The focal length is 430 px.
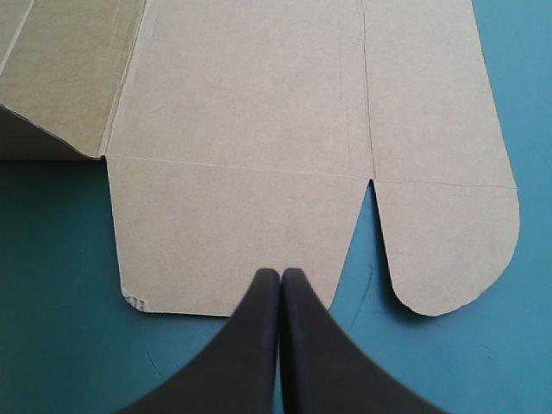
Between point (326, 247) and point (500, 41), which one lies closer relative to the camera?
point (326, 247)

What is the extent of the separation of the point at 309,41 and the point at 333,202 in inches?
5.79

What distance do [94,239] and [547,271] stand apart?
0.940 feet

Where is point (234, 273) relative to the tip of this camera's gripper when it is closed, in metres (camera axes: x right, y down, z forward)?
(-0.026, 0.021, 0.138)

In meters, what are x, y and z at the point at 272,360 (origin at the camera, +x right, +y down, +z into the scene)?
(0.000, 0.031, 0.077)

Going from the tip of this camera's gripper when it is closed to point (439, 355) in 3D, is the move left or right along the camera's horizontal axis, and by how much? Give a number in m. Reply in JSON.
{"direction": "right", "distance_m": 0.093}

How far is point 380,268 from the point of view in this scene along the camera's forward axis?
0.269m

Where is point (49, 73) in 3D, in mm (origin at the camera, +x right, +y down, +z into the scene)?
(-171, -86, 327)

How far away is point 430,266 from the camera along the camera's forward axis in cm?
26.9

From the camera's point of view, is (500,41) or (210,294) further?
(500,41)

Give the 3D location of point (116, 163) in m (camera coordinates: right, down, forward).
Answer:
(-0.109, -0.016, 0.293)

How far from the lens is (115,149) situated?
0.298 m

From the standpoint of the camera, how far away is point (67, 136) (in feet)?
0.987

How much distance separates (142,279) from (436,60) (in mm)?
280

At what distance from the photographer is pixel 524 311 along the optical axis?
26.0 centimetres

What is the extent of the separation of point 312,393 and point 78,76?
32.6 centimetres

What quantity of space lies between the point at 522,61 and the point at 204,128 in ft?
0.867

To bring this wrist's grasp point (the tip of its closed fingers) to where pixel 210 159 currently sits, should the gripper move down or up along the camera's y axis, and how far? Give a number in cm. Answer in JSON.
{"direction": "up", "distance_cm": 5.1}

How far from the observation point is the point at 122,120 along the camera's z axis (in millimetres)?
309

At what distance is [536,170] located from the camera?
12.04 inches

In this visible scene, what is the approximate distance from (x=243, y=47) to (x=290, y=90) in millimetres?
57

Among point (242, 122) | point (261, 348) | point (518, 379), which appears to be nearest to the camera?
point (261, 348)

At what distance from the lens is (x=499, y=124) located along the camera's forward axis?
32.3cm

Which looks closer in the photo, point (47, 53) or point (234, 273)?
point (234, 273)

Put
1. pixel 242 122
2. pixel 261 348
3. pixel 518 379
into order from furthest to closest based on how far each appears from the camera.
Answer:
1. pixel 242 122
2. pixel 518 379
3. pixel 261 348

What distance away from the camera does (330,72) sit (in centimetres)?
33.9

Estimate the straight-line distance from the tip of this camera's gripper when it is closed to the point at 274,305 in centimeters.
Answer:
2.7
